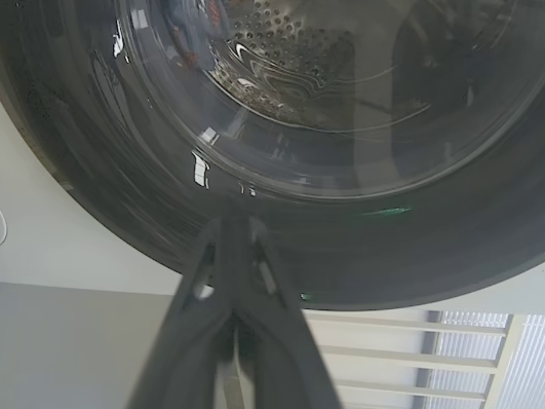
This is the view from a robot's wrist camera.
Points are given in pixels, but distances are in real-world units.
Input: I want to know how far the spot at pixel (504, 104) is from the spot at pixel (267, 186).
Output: ~7.3 in
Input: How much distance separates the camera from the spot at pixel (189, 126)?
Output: ~15.6 in
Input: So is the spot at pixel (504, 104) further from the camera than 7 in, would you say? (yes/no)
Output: Yes
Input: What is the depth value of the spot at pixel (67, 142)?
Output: ~14.2 in
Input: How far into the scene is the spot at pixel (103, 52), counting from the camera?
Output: ~13.2 in
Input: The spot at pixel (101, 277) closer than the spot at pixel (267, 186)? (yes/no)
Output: No
